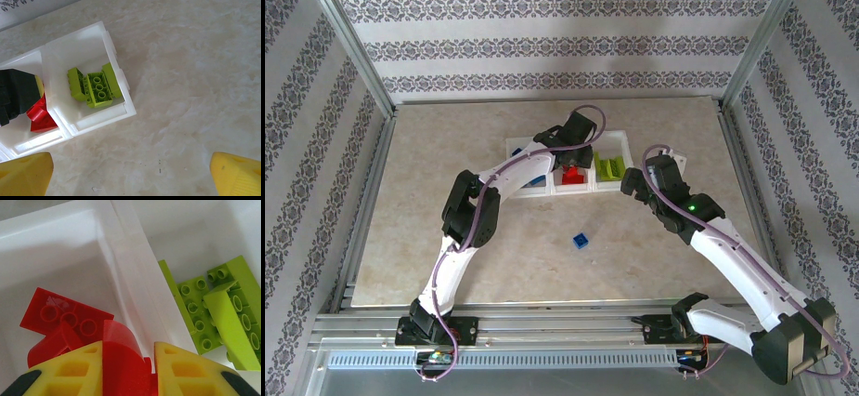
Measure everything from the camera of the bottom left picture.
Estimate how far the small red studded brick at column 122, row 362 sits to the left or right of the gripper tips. Left by 0.3cm
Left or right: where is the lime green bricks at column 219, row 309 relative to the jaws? Right
